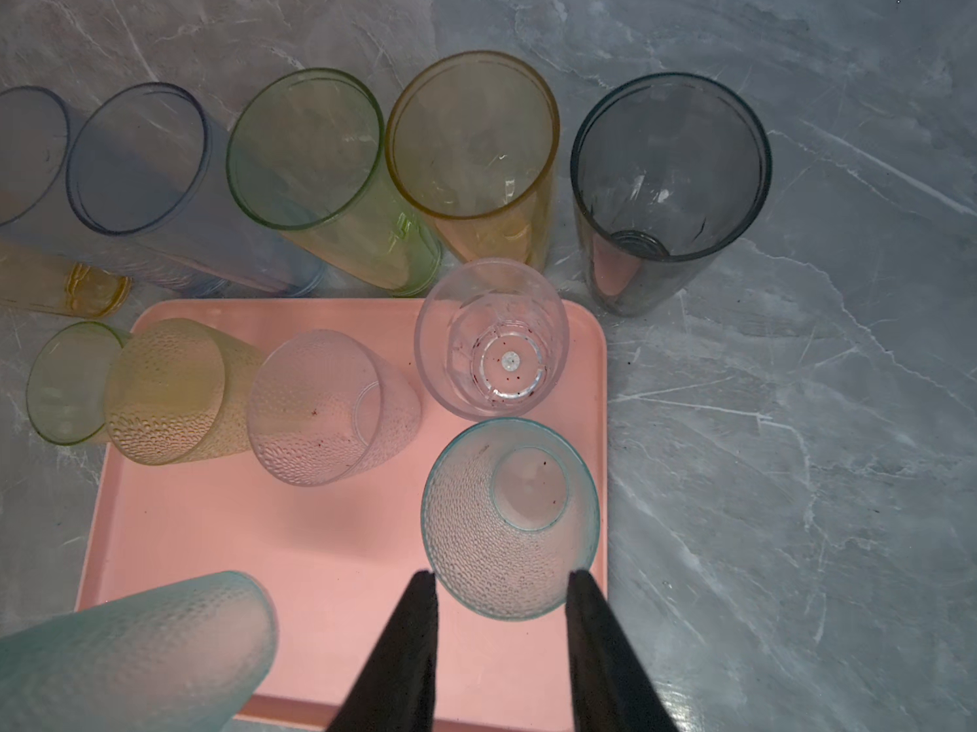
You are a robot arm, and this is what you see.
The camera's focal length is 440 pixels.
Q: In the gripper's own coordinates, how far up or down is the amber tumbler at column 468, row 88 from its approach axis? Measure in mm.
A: up: 97 mm
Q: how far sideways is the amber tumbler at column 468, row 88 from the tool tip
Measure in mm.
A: left: 23 mm
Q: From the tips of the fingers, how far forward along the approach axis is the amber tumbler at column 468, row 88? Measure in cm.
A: 18.8 cm
